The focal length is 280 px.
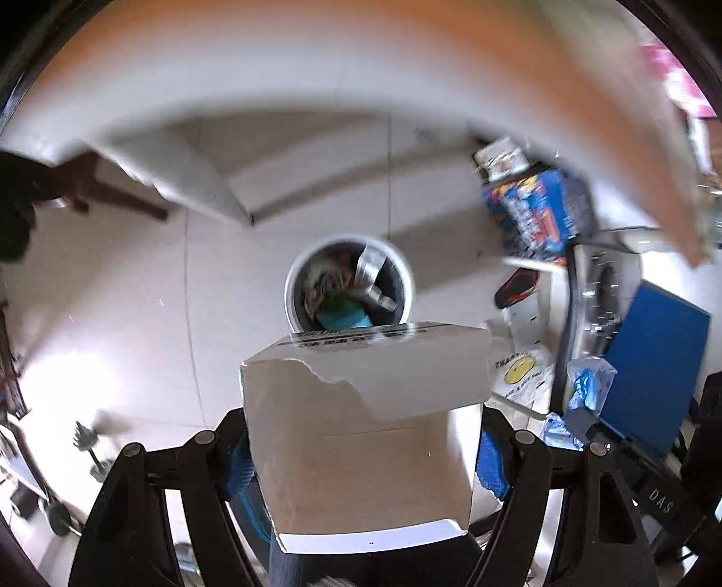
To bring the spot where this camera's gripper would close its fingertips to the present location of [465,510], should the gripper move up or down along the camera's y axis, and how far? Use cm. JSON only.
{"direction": "down", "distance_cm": 3.1}

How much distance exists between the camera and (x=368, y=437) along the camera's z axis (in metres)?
0.071

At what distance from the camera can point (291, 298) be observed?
489mm

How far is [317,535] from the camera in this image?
67mm

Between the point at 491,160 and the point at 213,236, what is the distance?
0.851 metres

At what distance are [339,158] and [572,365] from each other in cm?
79.6

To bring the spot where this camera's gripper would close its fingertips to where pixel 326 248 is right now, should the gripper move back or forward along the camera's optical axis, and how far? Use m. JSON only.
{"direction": "forward", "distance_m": 0.371}

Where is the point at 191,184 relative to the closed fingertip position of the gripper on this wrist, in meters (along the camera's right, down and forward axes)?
(-0.209, -0.185, 0.133)

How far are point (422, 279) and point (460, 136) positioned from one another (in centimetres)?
52.4

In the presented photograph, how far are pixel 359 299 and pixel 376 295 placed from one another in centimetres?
6.2

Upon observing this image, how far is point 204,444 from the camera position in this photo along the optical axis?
6.6cm

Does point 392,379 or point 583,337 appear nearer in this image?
point 392,379

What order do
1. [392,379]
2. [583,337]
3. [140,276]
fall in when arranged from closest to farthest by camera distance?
[392,379], [583,337], [140,276]

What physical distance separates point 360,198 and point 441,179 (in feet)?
0.894

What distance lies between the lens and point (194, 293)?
677 mm

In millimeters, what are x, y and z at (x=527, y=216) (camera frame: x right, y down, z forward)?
(479, -269, 676)

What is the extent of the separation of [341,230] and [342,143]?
0.869 ft

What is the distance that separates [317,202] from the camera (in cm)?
71.6

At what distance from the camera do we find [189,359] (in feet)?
2.285

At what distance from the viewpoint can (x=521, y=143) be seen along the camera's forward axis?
1.826 ft

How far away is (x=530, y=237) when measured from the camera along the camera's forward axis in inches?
27.97

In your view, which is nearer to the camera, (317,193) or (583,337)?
(583,337)

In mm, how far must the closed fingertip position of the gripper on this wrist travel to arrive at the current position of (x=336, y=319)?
453

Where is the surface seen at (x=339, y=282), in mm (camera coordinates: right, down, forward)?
(-57, -61, 650)

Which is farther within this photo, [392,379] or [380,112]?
[380,112]

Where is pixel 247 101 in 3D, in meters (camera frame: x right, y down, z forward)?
(-0.354, -0.631, 0.615)

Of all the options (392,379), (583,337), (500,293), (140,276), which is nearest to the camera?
(392,379)
